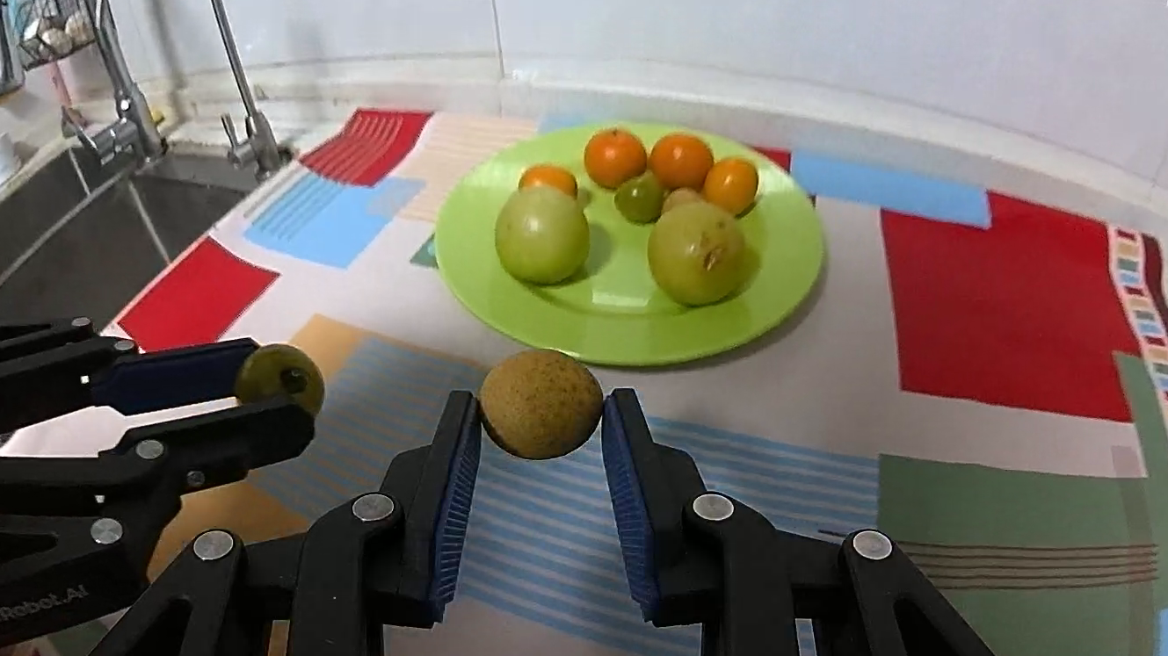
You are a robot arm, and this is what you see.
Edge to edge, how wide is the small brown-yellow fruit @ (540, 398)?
My estimate is 27 mm.

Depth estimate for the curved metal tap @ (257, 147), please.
Around 455 mm.

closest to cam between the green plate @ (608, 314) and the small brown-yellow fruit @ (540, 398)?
The small brown-yellow fruit is in front.

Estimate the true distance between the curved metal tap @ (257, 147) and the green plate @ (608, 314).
approx 380 mm

